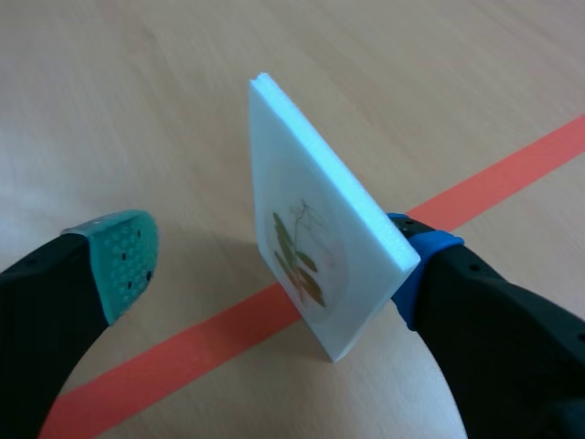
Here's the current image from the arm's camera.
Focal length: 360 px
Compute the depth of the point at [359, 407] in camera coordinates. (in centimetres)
14.1 cm

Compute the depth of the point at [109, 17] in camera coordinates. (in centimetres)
26.6 cm

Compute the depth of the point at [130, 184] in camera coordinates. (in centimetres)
19.2 cm

